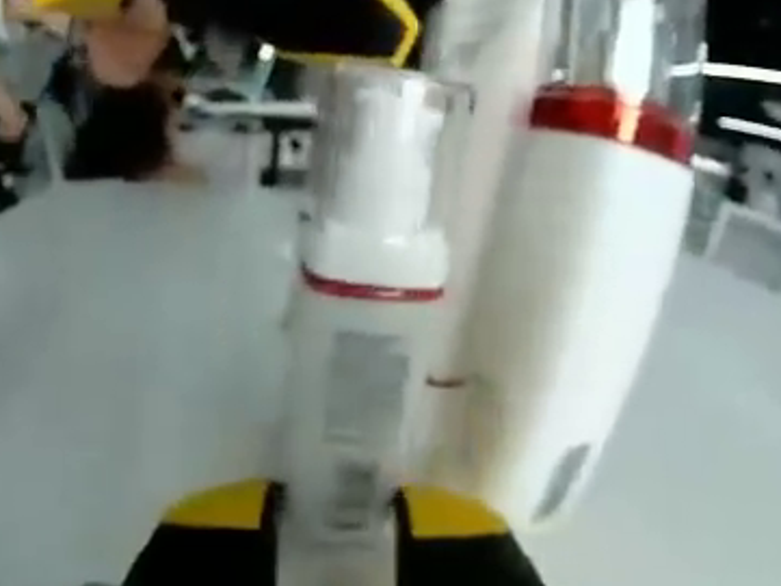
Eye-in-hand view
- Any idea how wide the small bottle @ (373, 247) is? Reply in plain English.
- Around 2.7 centimetres, I'd say.
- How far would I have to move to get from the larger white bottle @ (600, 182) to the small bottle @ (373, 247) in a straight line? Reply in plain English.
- Approximately 5.2 centimetres.
